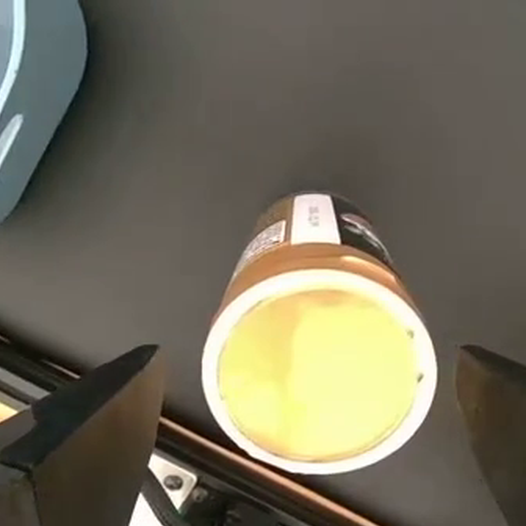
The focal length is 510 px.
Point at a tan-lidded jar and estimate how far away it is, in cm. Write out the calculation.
Location: (317, 360)
Edge pixels: (206, 392), (406, 291)
Size in pixels = √((406 - 206)² + (392 - 291)²) = 224 px
True size ≈ 6.1 cm
Depth = focal length · true size / size in pixels = 510 · 6.1 / 224 = 13.9 cm
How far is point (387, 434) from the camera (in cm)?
13.8
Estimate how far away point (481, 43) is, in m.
0.202
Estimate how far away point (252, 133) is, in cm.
22.2
